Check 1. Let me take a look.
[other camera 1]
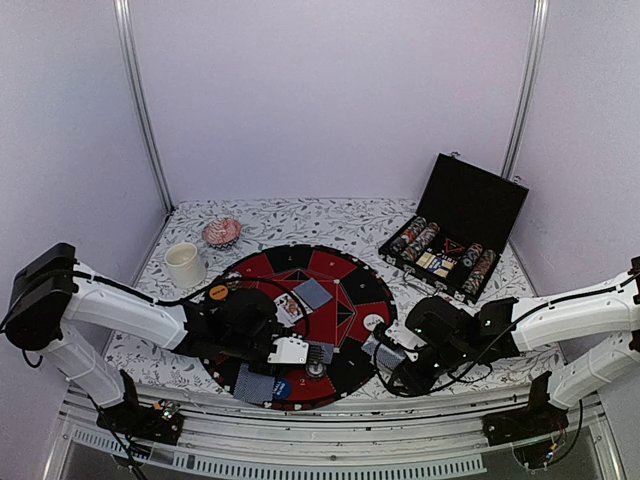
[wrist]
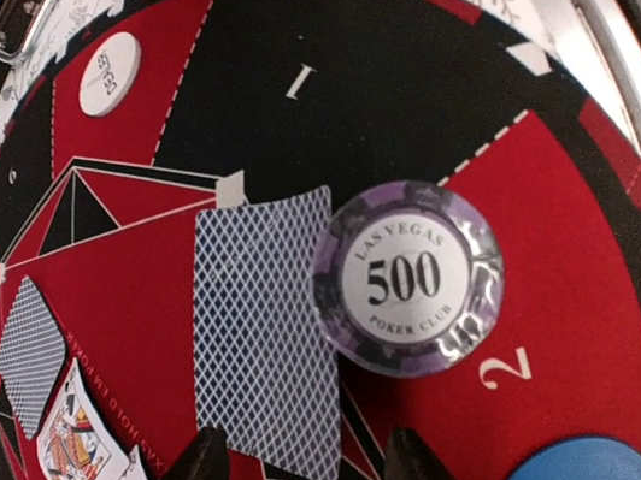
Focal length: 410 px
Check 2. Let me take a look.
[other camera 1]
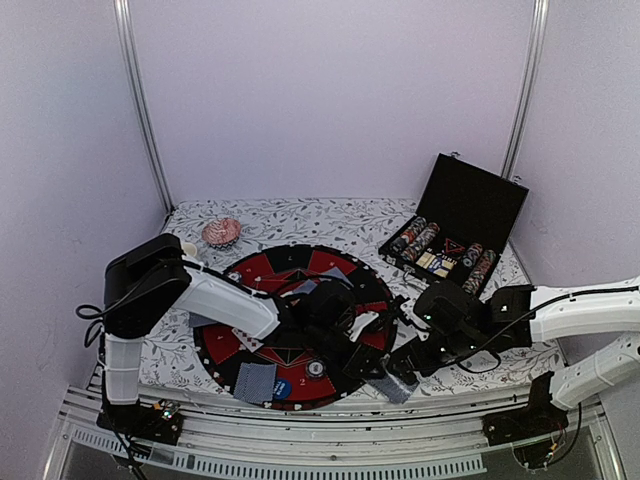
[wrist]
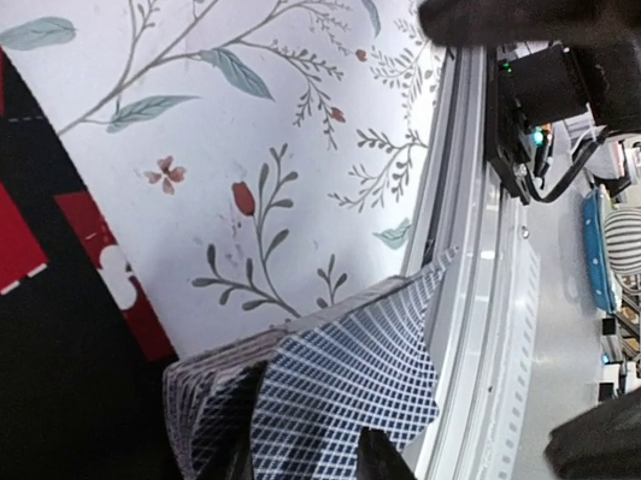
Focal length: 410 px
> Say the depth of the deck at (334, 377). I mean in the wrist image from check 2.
Roughly 101 mm from the viewpoint.
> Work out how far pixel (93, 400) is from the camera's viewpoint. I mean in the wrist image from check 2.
80 mm from the camera.
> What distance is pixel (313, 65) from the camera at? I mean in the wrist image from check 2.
I'd say 154 mm.
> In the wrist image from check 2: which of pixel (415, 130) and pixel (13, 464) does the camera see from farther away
pixel (415, 130)
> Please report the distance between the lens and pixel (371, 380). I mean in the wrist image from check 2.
Depth: 113 mm.
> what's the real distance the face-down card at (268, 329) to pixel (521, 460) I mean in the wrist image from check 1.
Straight line: 85 mm.
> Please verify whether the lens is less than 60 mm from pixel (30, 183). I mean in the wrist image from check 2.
No
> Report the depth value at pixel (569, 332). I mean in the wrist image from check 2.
Pixel (569, 332) sits about 372 mm away.
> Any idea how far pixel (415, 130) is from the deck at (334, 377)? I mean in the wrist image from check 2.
Roughly 141 mm.
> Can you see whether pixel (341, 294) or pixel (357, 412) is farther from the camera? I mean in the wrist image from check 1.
Pixel (357, 412).
